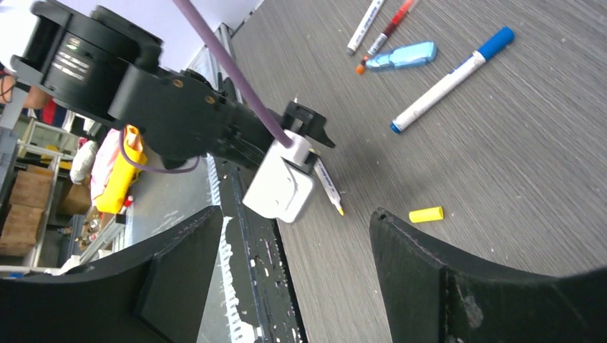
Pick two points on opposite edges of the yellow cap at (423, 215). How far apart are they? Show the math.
Real size ≈ 3.3 cm
Edge pixels: (409, 218), (442, 212)
Size in the image = √((442 − 409)² + (218 − 212)²) = 34 px
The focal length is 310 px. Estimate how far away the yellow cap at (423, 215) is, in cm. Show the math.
Depth = focal length × real size ÷ size in the image = 310 × 3.3 ÷ 34 = 30.1 cm
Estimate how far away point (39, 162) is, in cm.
382.5
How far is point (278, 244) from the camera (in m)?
0.441
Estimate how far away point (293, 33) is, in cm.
56.0
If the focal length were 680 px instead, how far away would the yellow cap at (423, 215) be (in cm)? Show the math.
Depth = focal length × real size ÷ size in the image = 680 × 3.3 ÷ 34 = 66.0 cm
